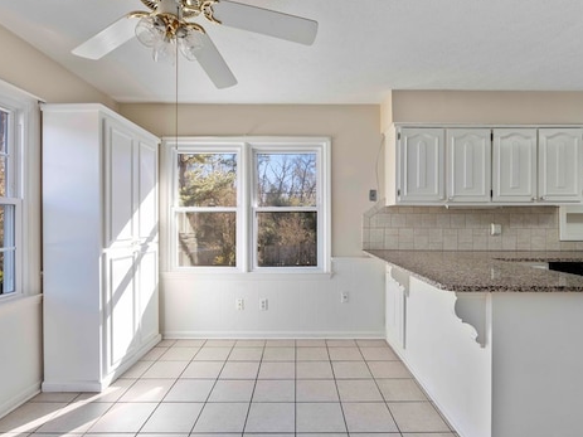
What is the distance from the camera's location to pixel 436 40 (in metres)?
2.35

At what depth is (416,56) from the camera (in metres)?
2.56

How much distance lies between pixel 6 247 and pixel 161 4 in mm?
1972

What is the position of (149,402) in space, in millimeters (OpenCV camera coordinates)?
(-960, 1249, 2284)

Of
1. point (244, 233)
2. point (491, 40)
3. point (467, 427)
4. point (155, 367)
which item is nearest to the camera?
point (467, 427)

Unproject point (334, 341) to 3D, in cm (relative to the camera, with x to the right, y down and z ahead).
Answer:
(44, 126, 340)

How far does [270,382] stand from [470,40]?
282 cm

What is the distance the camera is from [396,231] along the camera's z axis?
348cm

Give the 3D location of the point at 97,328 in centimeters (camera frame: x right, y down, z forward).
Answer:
(-140, 80, 247)

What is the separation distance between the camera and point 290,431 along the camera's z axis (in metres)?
1.92

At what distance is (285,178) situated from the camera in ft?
12.0

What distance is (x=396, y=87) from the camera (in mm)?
3156

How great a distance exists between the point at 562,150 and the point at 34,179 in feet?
14.4

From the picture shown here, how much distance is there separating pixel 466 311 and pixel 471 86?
2.33m

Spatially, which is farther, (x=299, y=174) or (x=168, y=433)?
(x=299, y=174)

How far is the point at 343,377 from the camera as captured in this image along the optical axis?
261cm

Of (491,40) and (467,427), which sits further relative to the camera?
(491,40)

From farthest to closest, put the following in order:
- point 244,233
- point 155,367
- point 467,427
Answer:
point 244,233
point 155,367
point 467,427

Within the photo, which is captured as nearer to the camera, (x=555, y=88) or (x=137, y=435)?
(x=137, y=435)

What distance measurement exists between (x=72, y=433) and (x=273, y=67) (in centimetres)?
281

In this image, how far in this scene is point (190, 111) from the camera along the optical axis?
360cm

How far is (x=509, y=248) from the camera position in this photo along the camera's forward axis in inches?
132

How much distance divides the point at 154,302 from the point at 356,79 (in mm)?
2811
